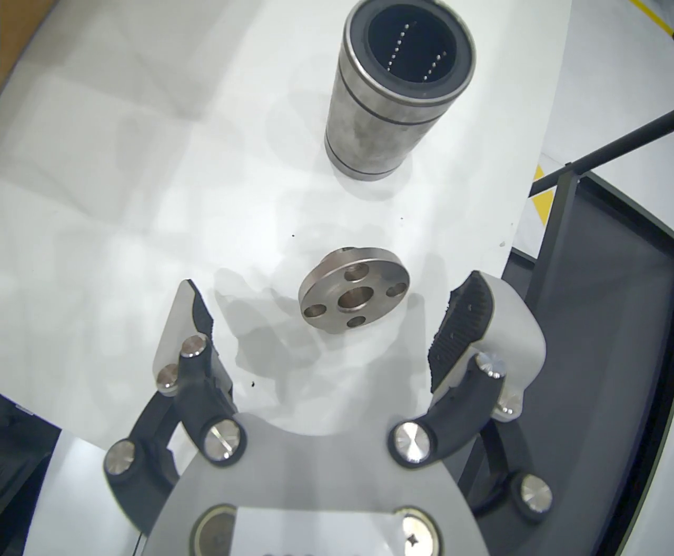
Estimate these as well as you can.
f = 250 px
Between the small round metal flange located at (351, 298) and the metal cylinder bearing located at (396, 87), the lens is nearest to the metal cylinder bearing.
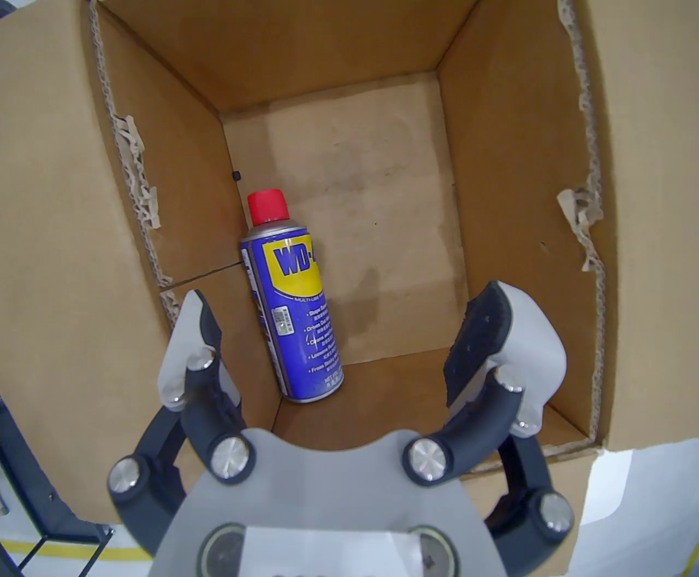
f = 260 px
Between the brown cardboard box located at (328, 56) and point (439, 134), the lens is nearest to the brown cardboard box located at (328, 56).
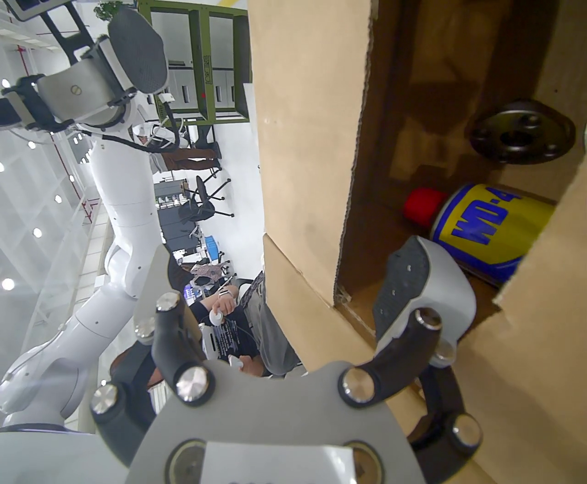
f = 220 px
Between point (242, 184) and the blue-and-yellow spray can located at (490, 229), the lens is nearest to the blue-and-yellow spray can located at (490, 229).
